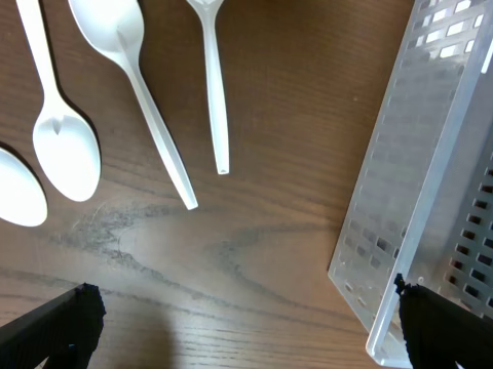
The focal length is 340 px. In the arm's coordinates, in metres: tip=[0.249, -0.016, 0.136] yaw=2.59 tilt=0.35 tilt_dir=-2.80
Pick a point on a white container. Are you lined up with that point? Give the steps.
White container: pixel (469, 152)
Spot straight below the gripper: (199, 194)
Error right in the picture ≈ 0.224 m
Error up in the picture ≈ 0.029 m
Picture right, in the arm's axes = (cos(yaw), sin(yaw)) = (cos(2.59), sin(2.59)) = (-0.852, 0.524)
Picture up, in the arm's axes = (-sin(yaw), cos(yaw)) = (-0.524, -0.852)
Move = error right × picture right + error up × picture up = 0.224 × (-0.852, 0.524) + 0.029 × (-0.524, -0.852) = (-0.206, 0.093) m
Target = tip + move = (0.249, -0.016) + (-0.206, 0.093) = (0.043, 0.077) m
Distance to move = √((-0.206)² + 0.093²) = 0.226 m
Lined up (within 0.02 m)? 0.226 ≥ 0.02, so no
